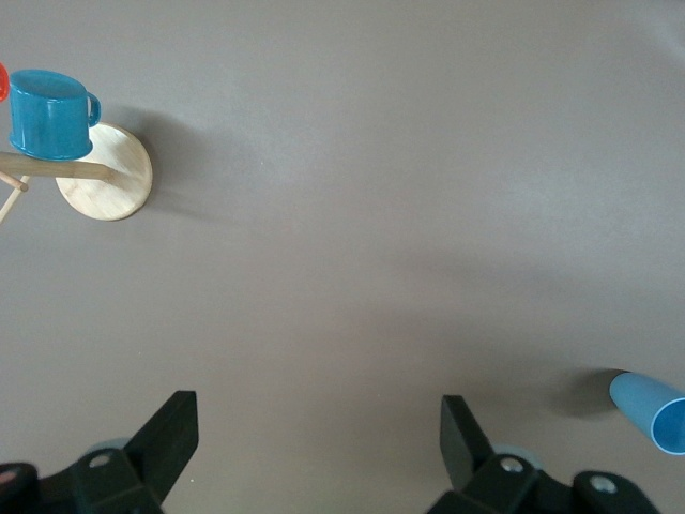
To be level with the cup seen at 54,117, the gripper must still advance 266 millimeters.
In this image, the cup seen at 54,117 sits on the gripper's left.
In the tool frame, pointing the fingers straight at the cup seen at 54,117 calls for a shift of 284 millimeters to the left and 185 millimeters up.
